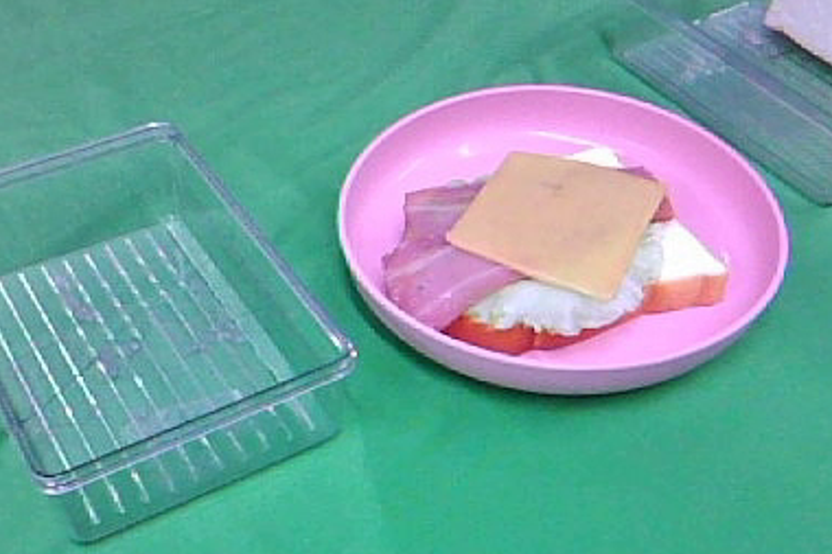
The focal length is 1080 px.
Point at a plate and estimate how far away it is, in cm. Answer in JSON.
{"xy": [458, 136], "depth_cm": 57.4}
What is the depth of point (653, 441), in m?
0.463
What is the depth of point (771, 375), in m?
0.489
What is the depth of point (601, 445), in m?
0.462
